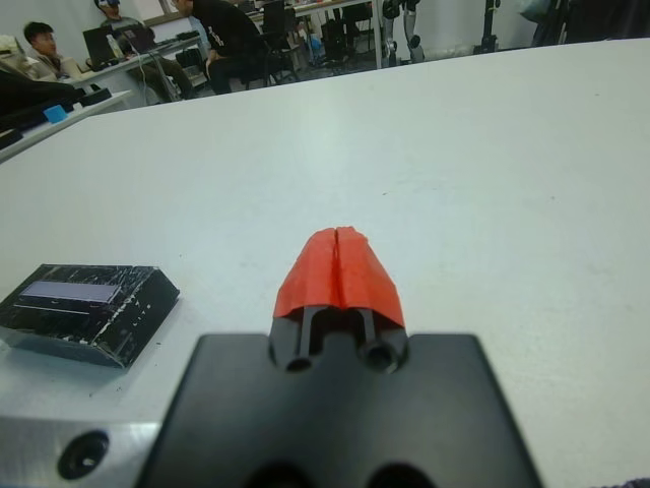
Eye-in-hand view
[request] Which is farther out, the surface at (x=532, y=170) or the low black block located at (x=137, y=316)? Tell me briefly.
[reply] The surface at (x=532, y=170) is the farther one.
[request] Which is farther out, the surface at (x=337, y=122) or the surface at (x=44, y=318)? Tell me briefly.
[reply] The surface at (x=337, y=122) is the farther one.
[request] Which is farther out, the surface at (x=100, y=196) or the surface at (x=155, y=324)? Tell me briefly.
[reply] The surface at (x=100, y=196) is the farther one.
